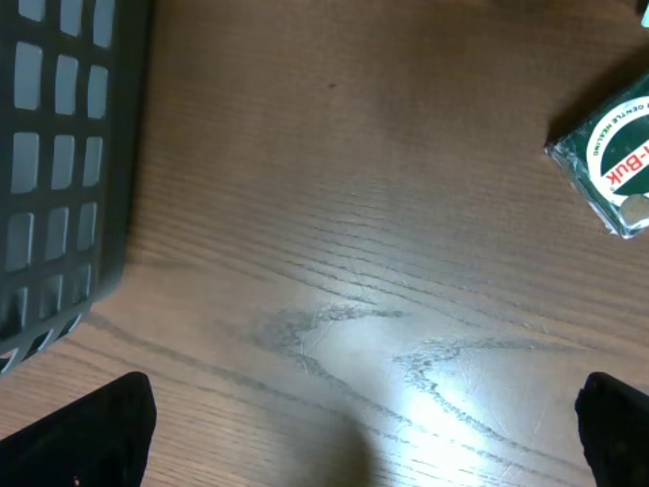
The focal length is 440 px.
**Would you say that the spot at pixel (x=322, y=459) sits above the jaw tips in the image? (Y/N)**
N

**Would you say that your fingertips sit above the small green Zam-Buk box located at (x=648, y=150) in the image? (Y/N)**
N

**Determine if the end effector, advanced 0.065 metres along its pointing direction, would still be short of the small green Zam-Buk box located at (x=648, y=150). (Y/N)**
Y

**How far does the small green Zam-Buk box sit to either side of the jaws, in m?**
right by 0.142 metres

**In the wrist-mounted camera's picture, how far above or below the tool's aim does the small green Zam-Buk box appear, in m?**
up by 0.019 metres

